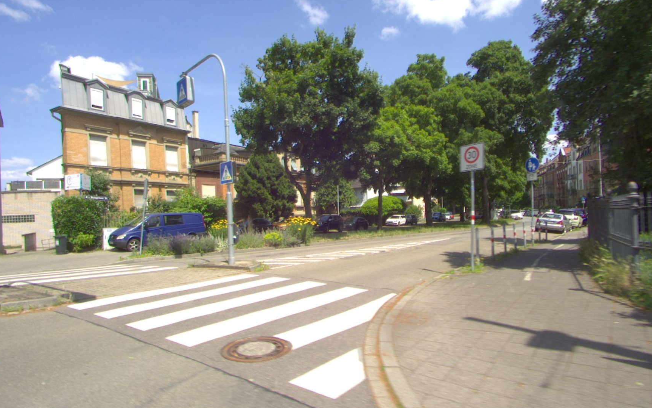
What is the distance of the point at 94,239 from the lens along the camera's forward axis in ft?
63.6

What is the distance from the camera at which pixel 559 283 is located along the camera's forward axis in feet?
22.6

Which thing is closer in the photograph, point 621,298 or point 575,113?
point 621,298

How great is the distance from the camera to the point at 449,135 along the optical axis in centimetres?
3006

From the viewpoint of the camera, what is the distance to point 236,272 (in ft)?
31.3

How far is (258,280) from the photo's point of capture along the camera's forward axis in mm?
8221

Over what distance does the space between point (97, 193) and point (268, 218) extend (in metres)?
12.4

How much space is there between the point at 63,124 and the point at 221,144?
15.6 m

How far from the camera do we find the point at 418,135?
81.2 ft

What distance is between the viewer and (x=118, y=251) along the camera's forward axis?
1884cm

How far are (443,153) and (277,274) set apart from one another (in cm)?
1998

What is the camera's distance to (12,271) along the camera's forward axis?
11847 millimetres

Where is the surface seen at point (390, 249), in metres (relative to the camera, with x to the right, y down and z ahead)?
(2.72, 1.86, 15.70)

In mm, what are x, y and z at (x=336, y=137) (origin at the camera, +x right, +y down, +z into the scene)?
(618, -3844, 22465)

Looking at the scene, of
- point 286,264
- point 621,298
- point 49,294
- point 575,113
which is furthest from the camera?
point 286,264

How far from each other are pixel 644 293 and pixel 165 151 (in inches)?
1095

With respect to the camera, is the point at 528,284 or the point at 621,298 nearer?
the point at 621,298

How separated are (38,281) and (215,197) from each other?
16470 mm

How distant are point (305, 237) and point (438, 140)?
39.4ft

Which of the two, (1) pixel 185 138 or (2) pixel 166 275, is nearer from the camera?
(2) pixel 166 275

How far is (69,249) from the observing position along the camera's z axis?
59.5 ft

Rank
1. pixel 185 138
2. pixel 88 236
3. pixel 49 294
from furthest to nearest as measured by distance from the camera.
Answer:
pixel 185 138, pixel 88 236, pixel 49 294

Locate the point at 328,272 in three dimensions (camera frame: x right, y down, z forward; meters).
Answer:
(0.07, 1.68, 9.47)
